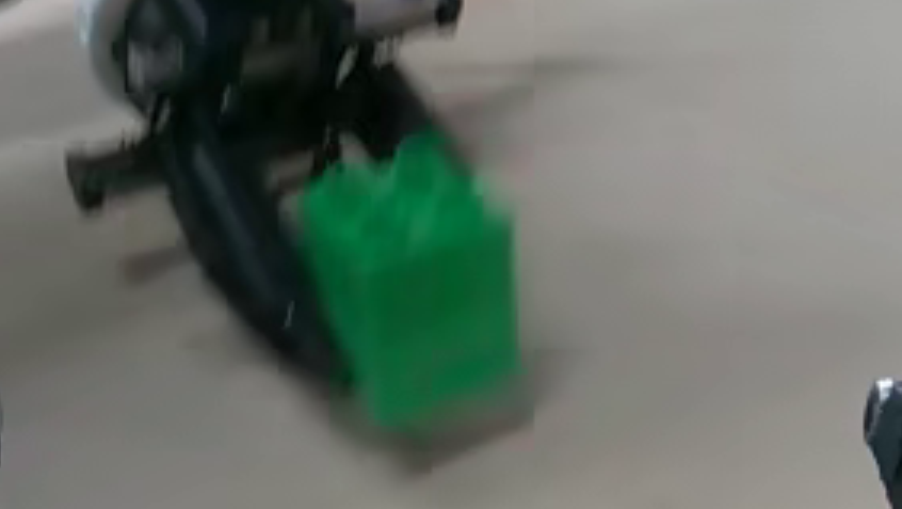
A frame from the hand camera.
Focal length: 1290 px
<question>narrower than 0.022 m, the green cube? (yes/no)</question>
<answer>No</answer>
<question>Tell me the distance from the viewpoint to the green cube. (in metres) Just the number.</question>
<answer>0.225</answer>
